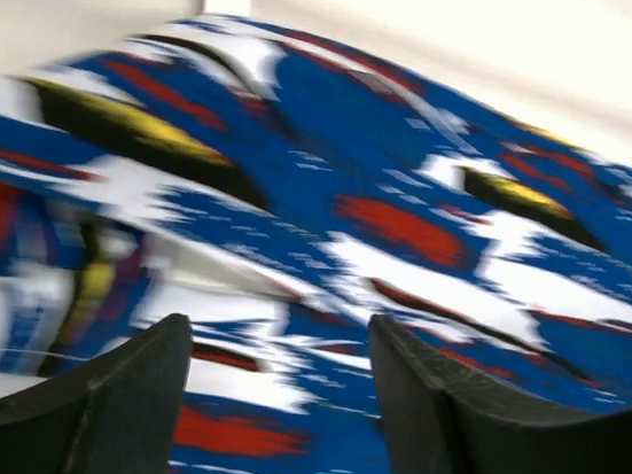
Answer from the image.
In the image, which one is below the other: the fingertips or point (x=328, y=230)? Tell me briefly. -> In the image, the fingertips are below point (x=328, y=230).
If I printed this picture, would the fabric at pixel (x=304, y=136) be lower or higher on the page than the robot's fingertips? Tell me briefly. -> In the picture, the fabric at pixel (x=304, y=136) appears higher than the robot's fingertips.
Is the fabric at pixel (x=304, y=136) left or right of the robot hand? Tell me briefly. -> Hmm, right.
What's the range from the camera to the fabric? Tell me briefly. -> Looks like 29.8 cm.
